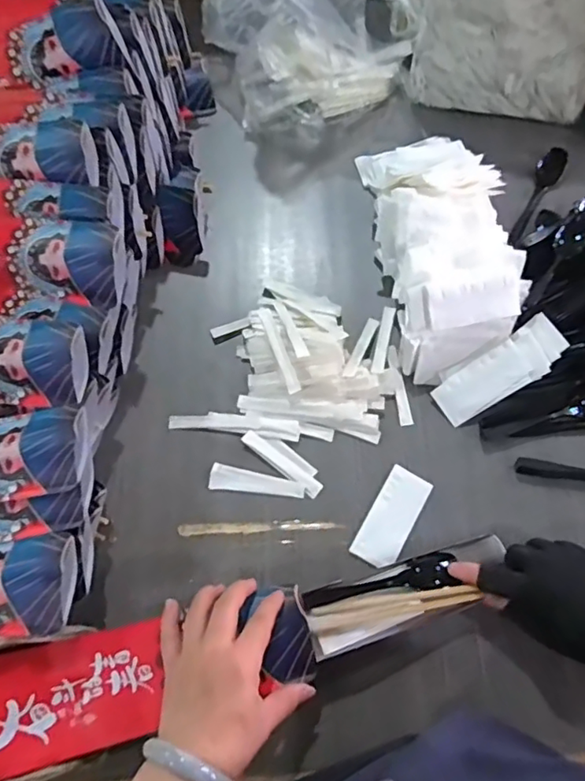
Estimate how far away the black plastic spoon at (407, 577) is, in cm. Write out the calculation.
Edges: (301, 593), (447, 568)
True size across the line of sight ≈ 13.2 cm
Size in pixels = sqrt((447 - 301)^2 + (593 - 568)^2) = 148 px
Focal length ≈ 570 px
Depth = focal length * true size / size in pixels = 570 * 13.2 / 148 = 50.8 cm
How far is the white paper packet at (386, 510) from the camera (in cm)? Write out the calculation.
Edges: (416, 474), (368, 563)
True size across the line of sight ≈ 9.7 cm
Size in pixels = sqrt((416 - 368)^2 + (563 - 474)^2) = 101 px
Depth = focal length * true size / size in pixels = 570 * 9.7 / 101 = 54.7 cm
